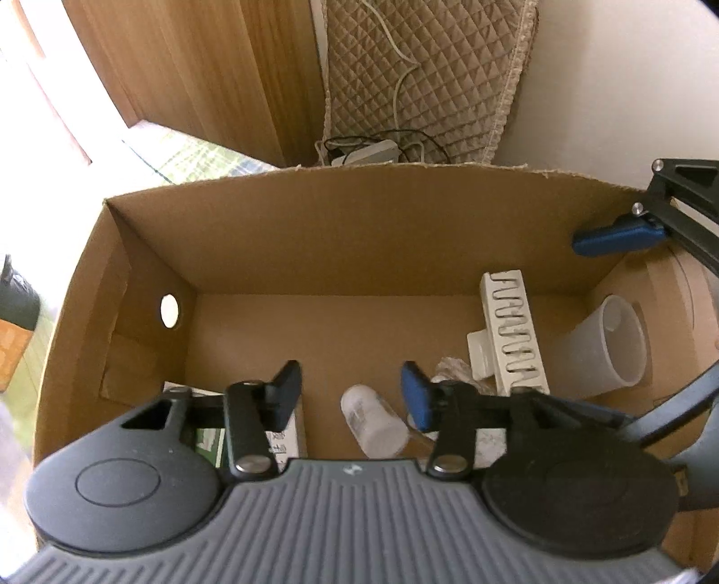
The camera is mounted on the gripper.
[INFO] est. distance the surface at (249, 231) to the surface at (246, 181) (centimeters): 4.1
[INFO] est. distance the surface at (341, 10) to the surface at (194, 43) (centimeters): 29.1
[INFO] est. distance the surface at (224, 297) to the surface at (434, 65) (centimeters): 54.3
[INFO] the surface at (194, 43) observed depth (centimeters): 42.4
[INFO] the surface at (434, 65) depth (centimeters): 50.2
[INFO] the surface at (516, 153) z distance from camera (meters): 0.646
